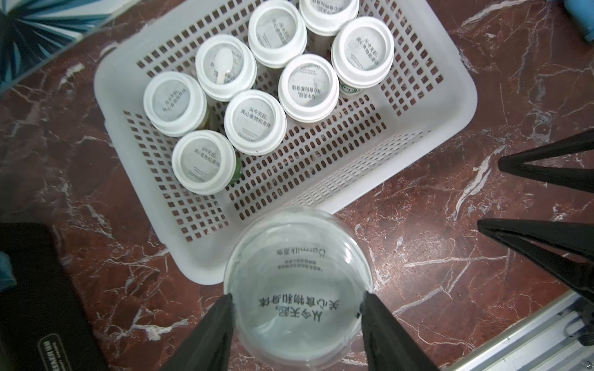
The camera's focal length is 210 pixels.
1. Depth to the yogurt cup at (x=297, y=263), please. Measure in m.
approximately 0.090 m
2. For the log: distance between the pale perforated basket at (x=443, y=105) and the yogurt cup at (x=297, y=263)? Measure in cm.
approximately 24.2 cm
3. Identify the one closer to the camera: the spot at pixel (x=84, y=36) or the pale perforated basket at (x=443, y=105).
the pale perforated basket at (x=443, y=105)
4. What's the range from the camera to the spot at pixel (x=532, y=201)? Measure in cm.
approximately 30.1 cm
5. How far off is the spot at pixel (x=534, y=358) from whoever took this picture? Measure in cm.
approximately 28.5 cm
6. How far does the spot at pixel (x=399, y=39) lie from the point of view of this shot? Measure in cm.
approximately 24.6 cm
